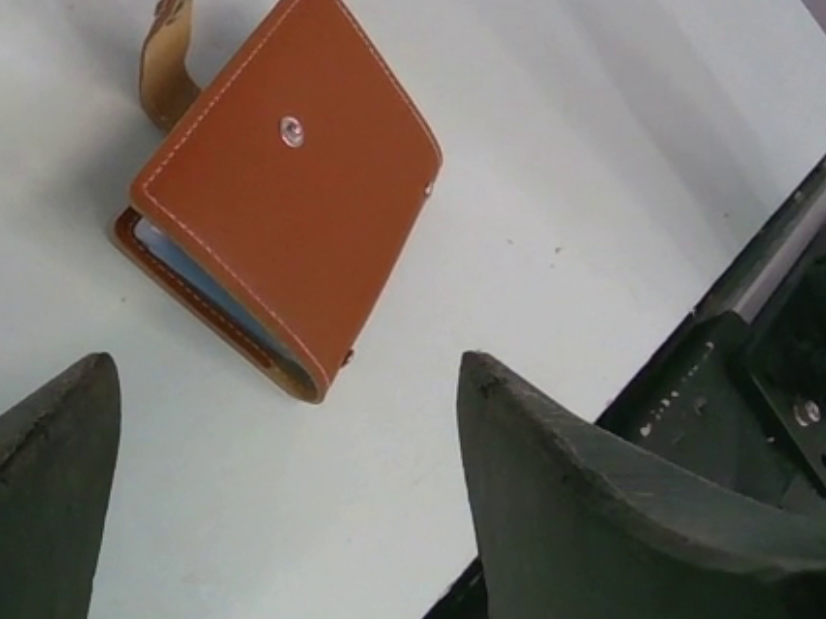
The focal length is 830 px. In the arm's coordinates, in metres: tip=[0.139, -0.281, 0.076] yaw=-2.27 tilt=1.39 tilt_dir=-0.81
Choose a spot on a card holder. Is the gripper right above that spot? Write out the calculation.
Card holder: at (277, 194)
Where the gripper would land: (140, 463)
Gap right in the picture ≈ 0.022 m
Gap up in the picture ≈ 0.069 m
Picture right, in the arm's axes = (cos(yaw), sin(yaw)) = (cos(-2.27), sin(-2.27)) = (-0.644, -0.765)
Picture up, in the arm's axes = (-sin(yaw), cos(yaw)) = (0.765, -0.644)
Move = gap right × picture right + gap up × picture up = 0.022 × (-0.644, -0.765) + 0.069 × (0.765, -0.644) = (0.039, -0.061) m
Target = tip + move = (0.139, -0.281) + (0.039, -0.061) = (0.178, -0.342) m
Length of the move = √(0.039² + (-0.061)²) = 0.072 m
Lined up (within 0.02 m)? 0.072 ≥ 0.02, so no
